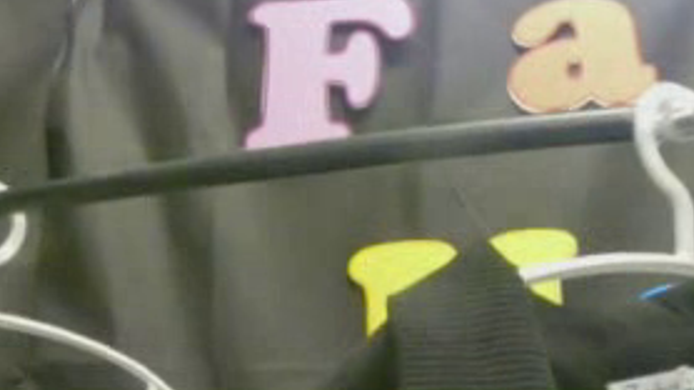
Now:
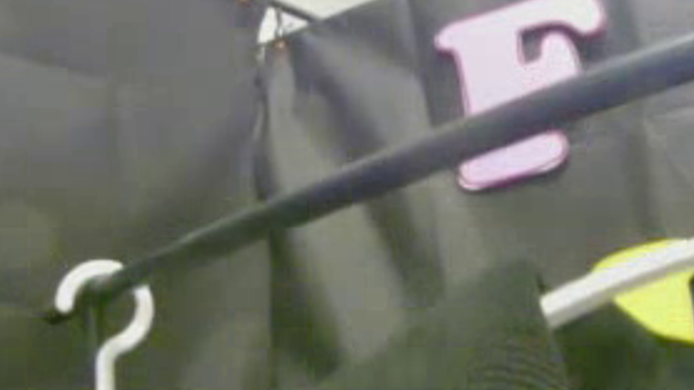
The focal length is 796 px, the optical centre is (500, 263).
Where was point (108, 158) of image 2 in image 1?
out of view
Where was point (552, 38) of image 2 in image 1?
[361, 36]
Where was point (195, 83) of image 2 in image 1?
[14, 7]
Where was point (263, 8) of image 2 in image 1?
out of view
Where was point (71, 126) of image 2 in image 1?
out of view
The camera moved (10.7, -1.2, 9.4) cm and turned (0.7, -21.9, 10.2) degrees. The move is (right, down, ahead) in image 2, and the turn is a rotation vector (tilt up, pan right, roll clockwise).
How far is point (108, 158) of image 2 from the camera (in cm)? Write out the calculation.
In image 1: out of view, so can't triangulate
Estimated depth ≈ 117.3 cm
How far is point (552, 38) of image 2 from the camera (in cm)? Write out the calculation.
In image 1: (361, 36)
Lens distortion: too large to triangulate
Estimated depth ≈ 124.4 cm
